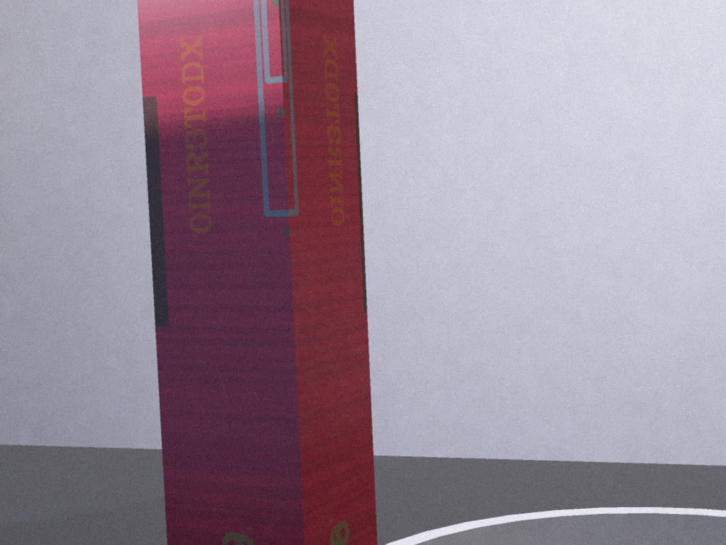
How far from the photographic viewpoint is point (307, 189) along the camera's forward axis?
1.023ft

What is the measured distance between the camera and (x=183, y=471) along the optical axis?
0.326 metres

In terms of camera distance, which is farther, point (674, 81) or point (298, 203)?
point (674, 81)

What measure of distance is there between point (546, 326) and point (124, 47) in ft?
4.209

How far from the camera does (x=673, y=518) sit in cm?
16.2

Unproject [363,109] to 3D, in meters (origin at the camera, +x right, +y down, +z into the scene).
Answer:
(0.001, -0.377, 2.786)

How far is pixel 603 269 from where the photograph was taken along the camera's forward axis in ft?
8.482

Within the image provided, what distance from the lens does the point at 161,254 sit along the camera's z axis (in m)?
0.324

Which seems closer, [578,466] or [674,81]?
[578,466]

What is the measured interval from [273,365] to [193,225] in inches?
1.70

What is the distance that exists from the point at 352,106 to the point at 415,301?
2.442 m

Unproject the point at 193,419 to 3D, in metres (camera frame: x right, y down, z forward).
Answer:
(-0.045, 0.039, 0.323)

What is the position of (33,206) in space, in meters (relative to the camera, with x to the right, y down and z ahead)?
(-0.875, -0.176, 3.196)

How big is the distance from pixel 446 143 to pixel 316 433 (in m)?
2.426

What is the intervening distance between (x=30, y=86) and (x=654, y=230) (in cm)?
167.2

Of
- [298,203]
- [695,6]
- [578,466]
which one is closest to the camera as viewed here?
[298,203]

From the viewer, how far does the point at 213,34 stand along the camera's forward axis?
311 millimetres

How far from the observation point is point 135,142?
10.007ft

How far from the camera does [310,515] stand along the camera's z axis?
0.312 m

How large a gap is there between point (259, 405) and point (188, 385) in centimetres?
2.3

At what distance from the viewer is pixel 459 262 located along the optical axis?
2.718 m

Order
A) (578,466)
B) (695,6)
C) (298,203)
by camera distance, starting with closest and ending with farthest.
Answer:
1. (298,203)
2. (578,466)
3. (695,6)
